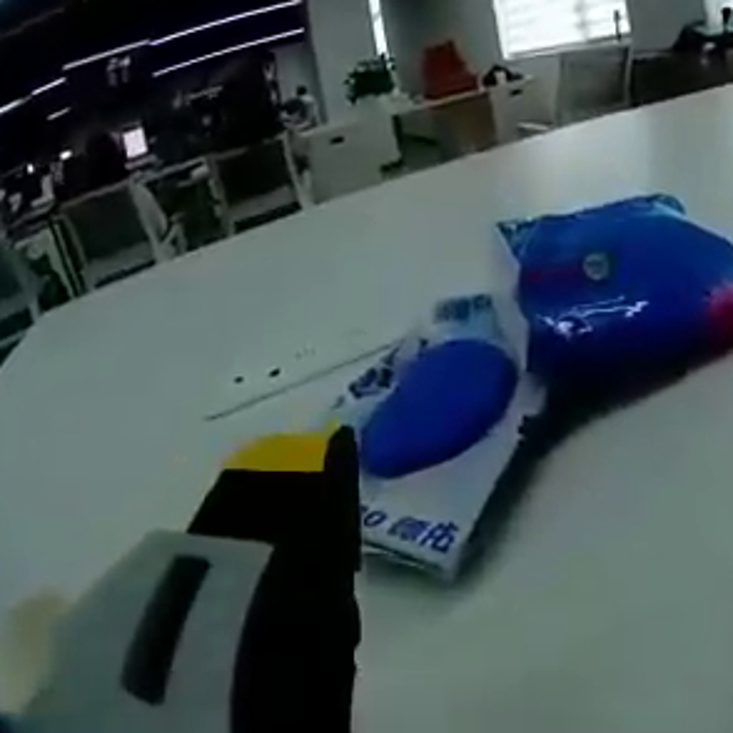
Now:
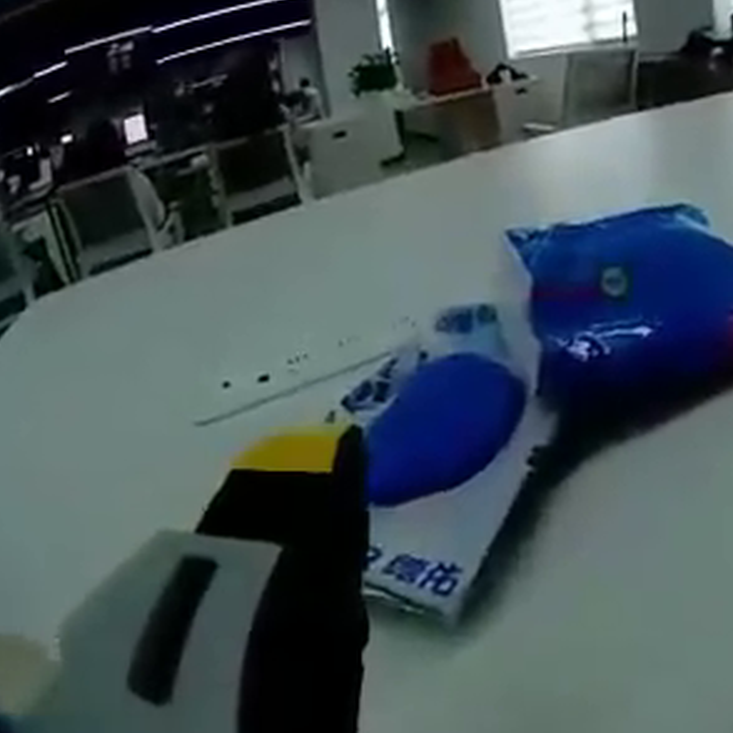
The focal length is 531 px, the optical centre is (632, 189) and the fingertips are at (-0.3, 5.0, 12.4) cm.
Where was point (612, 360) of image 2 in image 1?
[594, 336]
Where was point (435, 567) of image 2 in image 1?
[434, 526]
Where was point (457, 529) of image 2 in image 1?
[453, 495]
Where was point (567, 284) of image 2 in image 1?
[551, 267]
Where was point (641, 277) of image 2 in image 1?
[622, 262]
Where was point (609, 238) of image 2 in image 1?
[591, 226]
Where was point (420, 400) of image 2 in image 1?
[420, 384]
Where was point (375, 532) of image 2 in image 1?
[379, 501]
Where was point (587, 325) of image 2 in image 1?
[571, 306]
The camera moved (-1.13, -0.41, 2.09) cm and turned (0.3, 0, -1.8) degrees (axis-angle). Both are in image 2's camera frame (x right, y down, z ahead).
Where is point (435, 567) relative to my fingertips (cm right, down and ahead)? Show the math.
In image 1: (434, 526)
Lens distortion: too large to triangulate
Depth by eye ≈ 14.5 cm
Right of the camera ≈ -7.1 cm
Down from the camera ≈ 13.6 cm
Offset = (right, down, depth) - fingertips = (-7.1, 13.6, 14.5) - (-0.3, 5.0, 12.4) = (-6.8, 8.6, 2.1) cm
Would closing now pinch that exact spot? no
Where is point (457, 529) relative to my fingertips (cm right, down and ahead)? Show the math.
In image 1: (453, 495)
Lens distortion: too large to triangulate
Depth by eye ≈ 16.4 cm
Right of the camera ≈ -6.7 cm
Down from the camera ≈ 13.0 cm
Offset = (right, down, depth) - fingertips = (-6.7, 13.0, 16.4) - (-0.3, 5.0, 12.4) = (-6.4, 8.0, 4.0) cm
Would closing now pinch that exact spot? no
